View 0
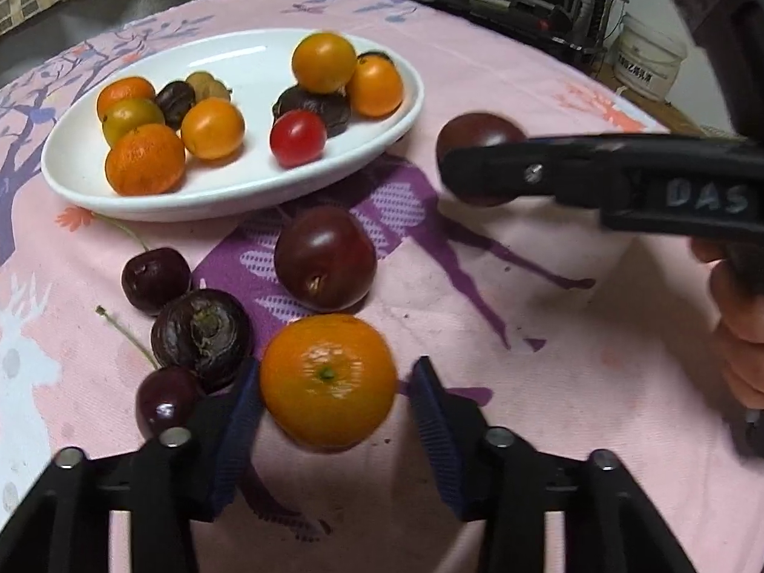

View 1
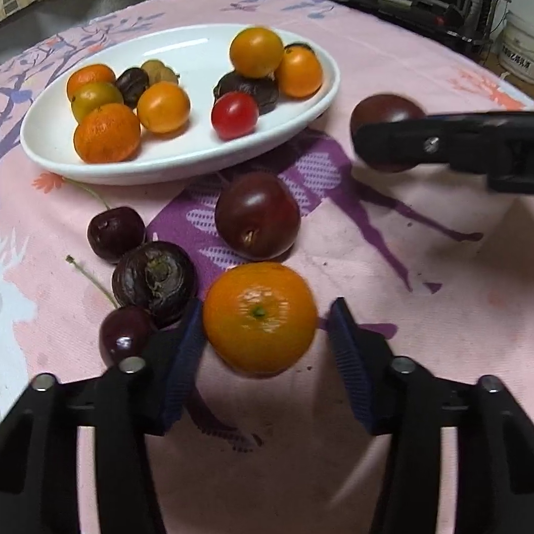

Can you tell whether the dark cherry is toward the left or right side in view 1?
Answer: left
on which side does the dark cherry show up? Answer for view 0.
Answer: left
